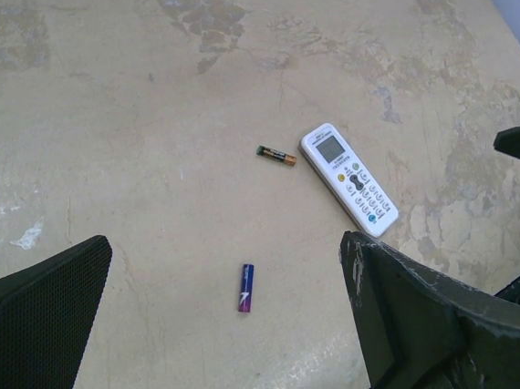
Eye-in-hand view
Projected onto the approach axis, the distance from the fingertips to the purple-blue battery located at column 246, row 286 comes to 8.1cm.
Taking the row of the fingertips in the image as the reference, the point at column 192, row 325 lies below it.
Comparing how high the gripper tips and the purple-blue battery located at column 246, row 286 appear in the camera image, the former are higher.
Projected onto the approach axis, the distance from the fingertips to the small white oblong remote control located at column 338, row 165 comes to 20.6cm.
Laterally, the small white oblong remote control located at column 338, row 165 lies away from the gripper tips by 10.1cm to the right.
